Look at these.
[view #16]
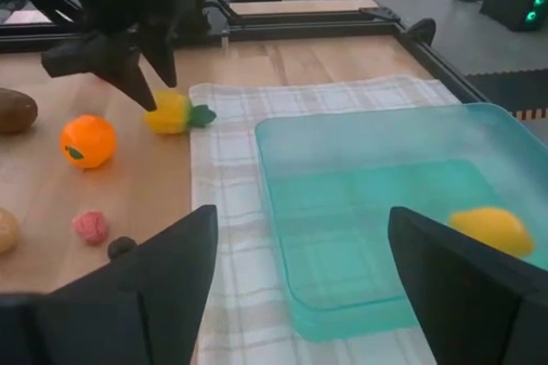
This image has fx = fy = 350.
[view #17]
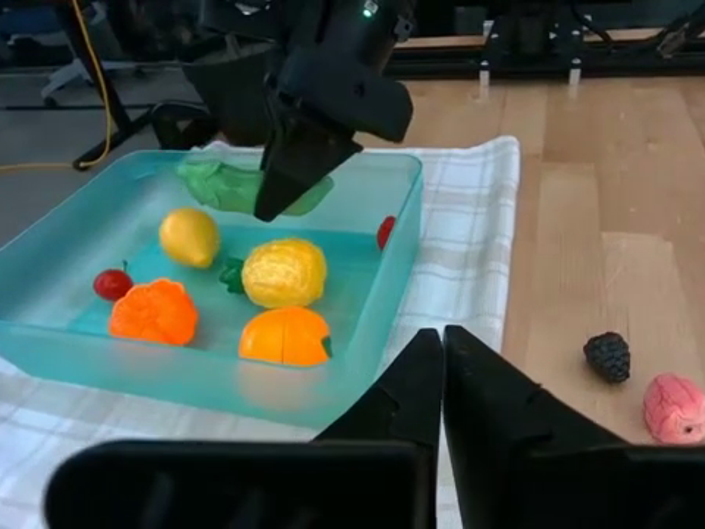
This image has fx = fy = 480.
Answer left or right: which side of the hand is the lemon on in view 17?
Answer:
left
